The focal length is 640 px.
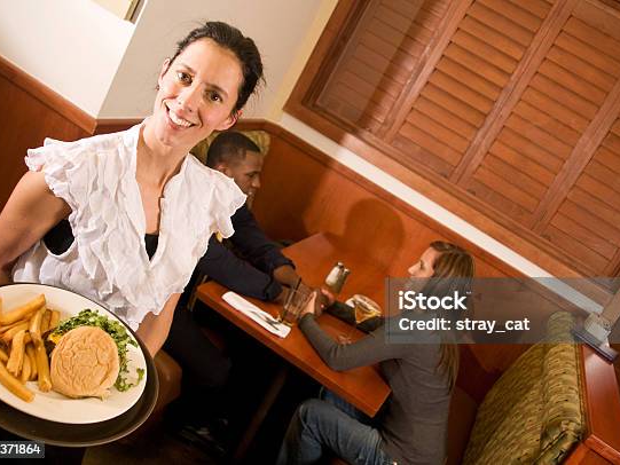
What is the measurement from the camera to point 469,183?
11.3ft

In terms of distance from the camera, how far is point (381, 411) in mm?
2501

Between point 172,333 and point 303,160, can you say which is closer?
point 172,333

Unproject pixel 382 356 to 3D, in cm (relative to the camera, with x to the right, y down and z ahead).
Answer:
(26, 44, 225)

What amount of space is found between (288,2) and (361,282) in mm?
1419

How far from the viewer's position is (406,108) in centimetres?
348

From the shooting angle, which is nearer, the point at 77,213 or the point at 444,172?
the point at 77,213

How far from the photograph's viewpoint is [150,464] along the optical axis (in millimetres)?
2412

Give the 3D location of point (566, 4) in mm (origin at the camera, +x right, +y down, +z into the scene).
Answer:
(1284, -1144, 3162)

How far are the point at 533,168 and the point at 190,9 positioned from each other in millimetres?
1961

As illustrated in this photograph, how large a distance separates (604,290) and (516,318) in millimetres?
479

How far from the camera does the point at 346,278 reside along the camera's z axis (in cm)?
298

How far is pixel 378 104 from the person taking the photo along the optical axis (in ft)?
11.6

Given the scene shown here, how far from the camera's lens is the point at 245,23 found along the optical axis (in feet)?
9.21

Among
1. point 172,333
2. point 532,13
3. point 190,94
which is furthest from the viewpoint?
point 532,13

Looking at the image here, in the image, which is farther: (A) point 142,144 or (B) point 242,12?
(B) point 242,12

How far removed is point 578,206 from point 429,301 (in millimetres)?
1323

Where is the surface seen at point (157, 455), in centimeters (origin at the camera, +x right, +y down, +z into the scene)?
(-59, 86, 247)

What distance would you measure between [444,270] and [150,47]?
1.37 meters

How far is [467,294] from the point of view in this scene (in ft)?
8.65

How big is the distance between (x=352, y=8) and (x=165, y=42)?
1471 mm

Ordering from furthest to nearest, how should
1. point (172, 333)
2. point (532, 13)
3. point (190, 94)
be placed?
point (532, 13) → point (172, 333) → point (190, 94)

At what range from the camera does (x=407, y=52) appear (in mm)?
3448
